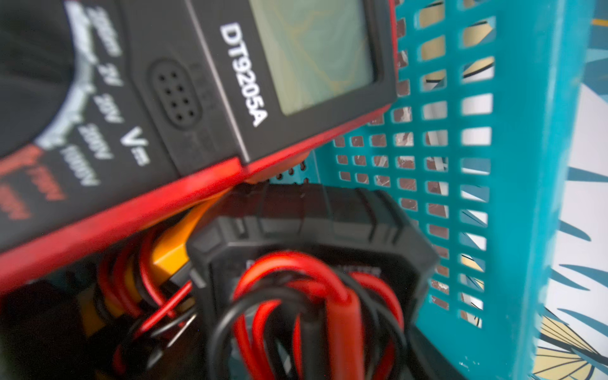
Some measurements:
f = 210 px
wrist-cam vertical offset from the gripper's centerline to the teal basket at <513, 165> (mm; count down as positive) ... -61
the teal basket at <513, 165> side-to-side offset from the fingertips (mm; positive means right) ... +73
